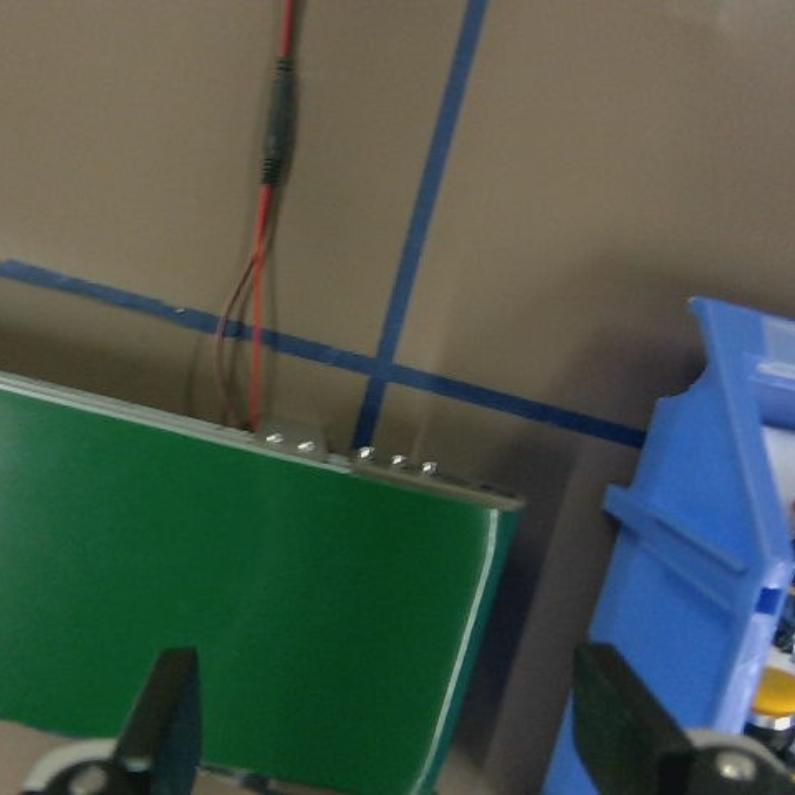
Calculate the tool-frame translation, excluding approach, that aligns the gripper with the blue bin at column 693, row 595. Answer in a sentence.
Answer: In the gripper's frame, pointing the fingers straight at the blue bin at column 693, row 595 calls for a shift of 14cm to the right and 4cm down.
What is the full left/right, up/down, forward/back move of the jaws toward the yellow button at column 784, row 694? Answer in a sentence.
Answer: Move 21cm to the right, 11cm down and 21cm forward.
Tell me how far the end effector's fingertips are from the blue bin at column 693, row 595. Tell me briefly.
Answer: About 22cm.
